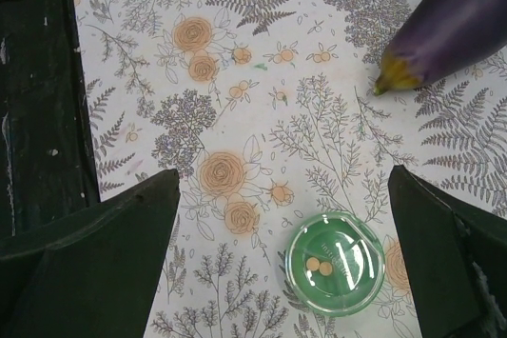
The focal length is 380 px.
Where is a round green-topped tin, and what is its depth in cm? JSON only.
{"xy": [335, 264], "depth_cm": 28.6}
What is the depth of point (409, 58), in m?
0.298
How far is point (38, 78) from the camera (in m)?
0.368
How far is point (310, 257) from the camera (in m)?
0.289
